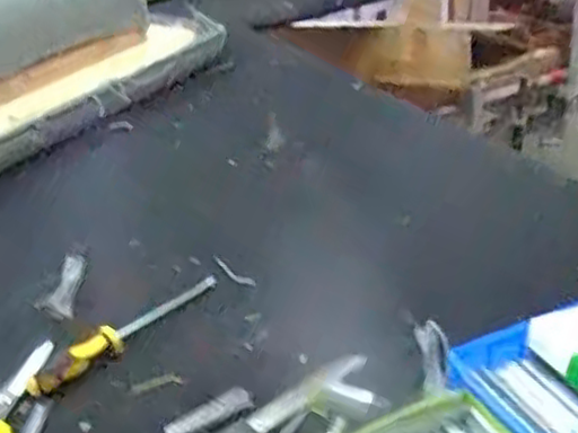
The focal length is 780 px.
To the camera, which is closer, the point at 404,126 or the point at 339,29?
the point at 404,126

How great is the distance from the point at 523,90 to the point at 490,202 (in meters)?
1.490

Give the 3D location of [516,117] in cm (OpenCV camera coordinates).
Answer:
(68.5, -29.8, 238.2)

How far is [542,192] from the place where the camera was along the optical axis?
3.596 ft

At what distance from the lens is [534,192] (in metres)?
1.111

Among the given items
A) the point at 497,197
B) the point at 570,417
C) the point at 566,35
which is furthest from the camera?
the point at 566,35

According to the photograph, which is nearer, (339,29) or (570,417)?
(570,417)

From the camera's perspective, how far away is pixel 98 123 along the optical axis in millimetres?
1279

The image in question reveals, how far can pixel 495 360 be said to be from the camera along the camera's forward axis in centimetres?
71.9

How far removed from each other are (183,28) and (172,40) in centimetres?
3.3

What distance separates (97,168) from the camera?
4.143 ft

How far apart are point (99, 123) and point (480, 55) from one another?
123.6 cm

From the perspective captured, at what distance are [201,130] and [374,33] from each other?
0.981 metres

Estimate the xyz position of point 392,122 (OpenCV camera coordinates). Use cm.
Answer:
(17.4, -15.9, 132.5)

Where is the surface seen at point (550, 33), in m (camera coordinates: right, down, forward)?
(0.823, -0.579, 2.494)

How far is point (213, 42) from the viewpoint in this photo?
1.522 metres

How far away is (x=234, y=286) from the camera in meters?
0.932

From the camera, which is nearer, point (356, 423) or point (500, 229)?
point (356, 423)

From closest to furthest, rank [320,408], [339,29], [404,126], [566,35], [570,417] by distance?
1. [570,417]
2. [320,408]
3. [404,126]
4. [339,29]
5. [566,35]

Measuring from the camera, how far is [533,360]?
0.716 m

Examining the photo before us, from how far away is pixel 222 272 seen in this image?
0.937 m

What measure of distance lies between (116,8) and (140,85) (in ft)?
1.596

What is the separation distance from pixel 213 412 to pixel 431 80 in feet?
5.210
